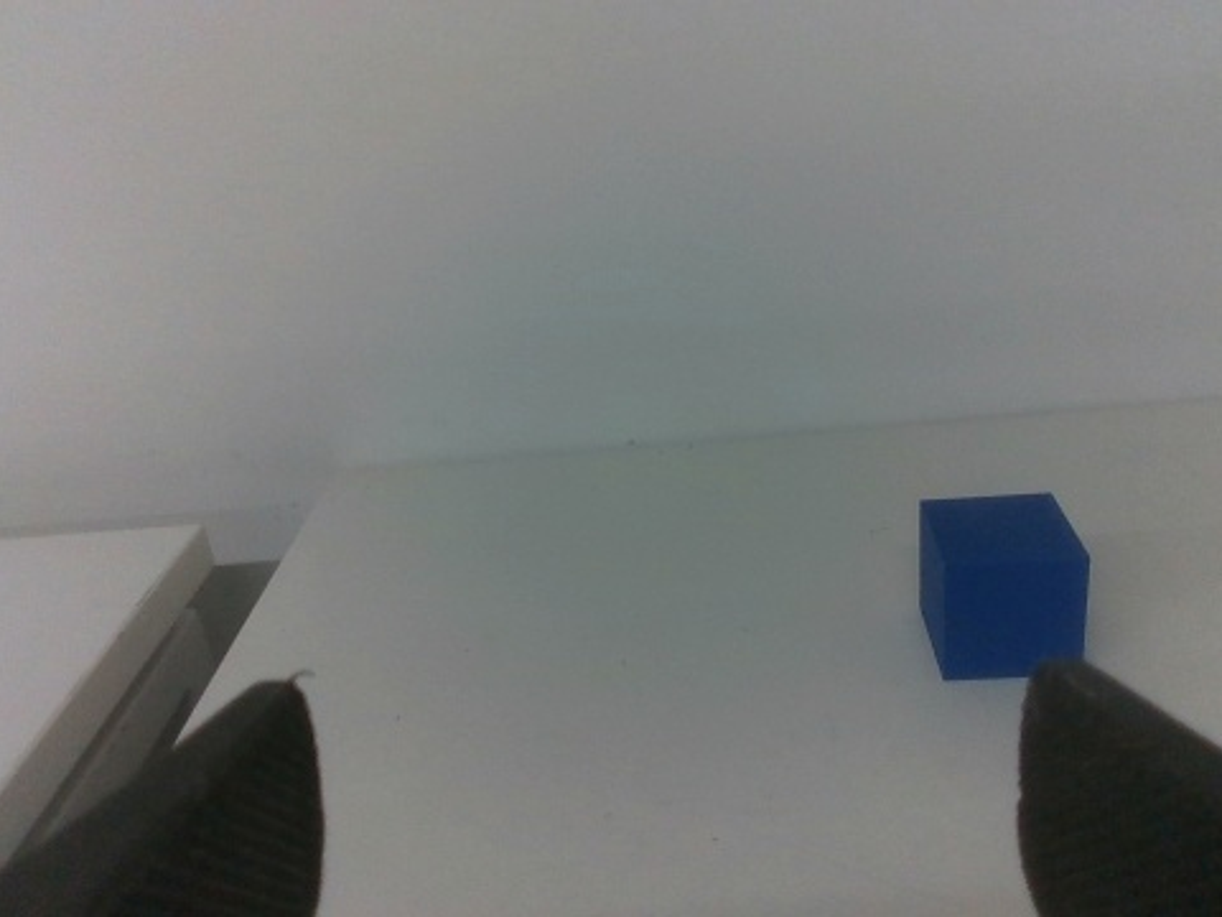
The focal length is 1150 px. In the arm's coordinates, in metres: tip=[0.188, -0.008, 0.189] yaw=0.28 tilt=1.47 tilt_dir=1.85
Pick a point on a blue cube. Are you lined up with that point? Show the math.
Blue cube: at (1001, 584)
Where the gripper would land if lowered vertically: below the image
Gap right in the image ≈ 0.117 m
Gap up in the image ≈ 0.245 m
Image right, in the arm's axes = (cos(yaw), sin(yaw)) = (cos(0.28), sin(0.28)) = (0.961, 0.276)
Image up, in the arm's axes = (-sin(yaw), cos(yaw)) = (-0.276, 0.961)
Move = gap right * image right + gap up * image up = 0.117 * (0.961, 0.276) + 0.245 * (-0.276, 0.961) = (0.045, 0.268) m
Target = tip + move = (0.188, -0.008) + (0.045, 0.268) = (0.233, 0.260) m
Length of the move = sqrt(0.045^2 + 0.268^2) = 0.272 m
Lined up (within 0.02 m)? 0.272 >= 0.02, so no
